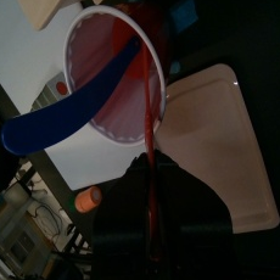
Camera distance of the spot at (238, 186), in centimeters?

Roughly 29.4 centimeters

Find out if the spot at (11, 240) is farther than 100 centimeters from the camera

Yes

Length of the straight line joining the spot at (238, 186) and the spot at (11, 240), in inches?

Roughly 85.6 inches

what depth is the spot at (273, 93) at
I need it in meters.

Roughly 0.218 meters

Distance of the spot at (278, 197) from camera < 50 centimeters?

Yes

